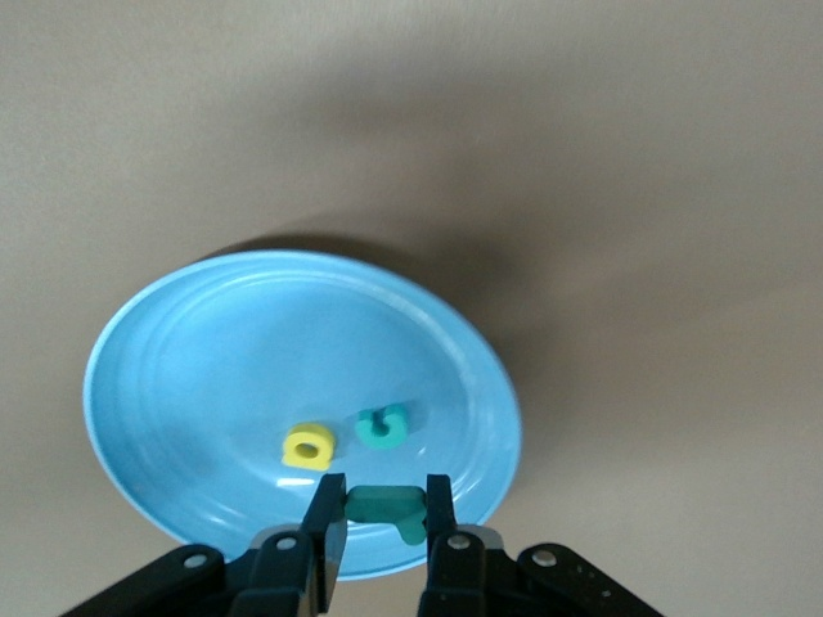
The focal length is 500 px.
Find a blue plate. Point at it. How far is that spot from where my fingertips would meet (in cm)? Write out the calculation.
Where the fingertips would meet: pixel (384, 502), depth ≈ 16.4 cm
Blue plate: pixel (244, 346), depth ≈ 22.7 cm
Forward = object depth - fingertip depth = 22.7 - 16.4 = 6.3 cm
Right of the fingertips ≈ -6.7 cm
Down from the fingertips ≈ -4.8 cm
Straight-line distance = √(forward² + right² + down²) = √(6.3² + (-6.7)² + (-4.8)²) = 10.4 cm
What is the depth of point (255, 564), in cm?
10.8
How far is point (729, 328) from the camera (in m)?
0.229
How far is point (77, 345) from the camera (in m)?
0.231
